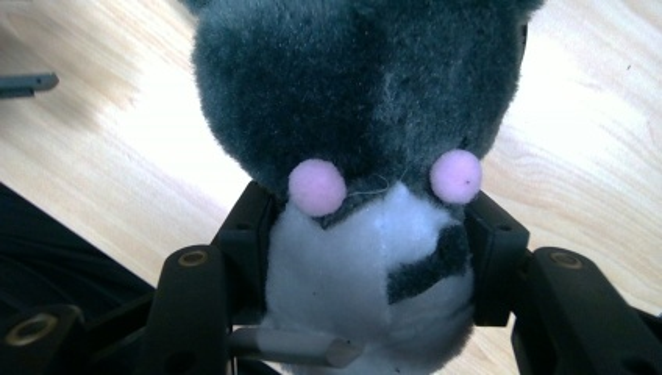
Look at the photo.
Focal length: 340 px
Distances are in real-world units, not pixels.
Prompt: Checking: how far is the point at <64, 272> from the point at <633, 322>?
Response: 496 mm.

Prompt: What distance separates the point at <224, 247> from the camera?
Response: 71 mm.

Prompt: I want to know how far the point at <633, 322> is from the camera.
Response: 51 mm.

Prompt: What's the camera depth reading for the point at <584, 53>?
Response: 256 mm.

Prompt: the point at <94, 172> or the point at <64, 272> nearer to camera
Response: The point at <94, 172>.

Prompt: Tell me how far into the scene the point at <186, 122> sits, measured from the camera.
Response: 293 mm.

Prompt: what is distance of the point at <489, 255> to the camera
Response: 72 mm.

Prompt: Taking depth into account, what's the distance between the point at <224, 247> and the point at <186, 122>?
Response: 254 mm.

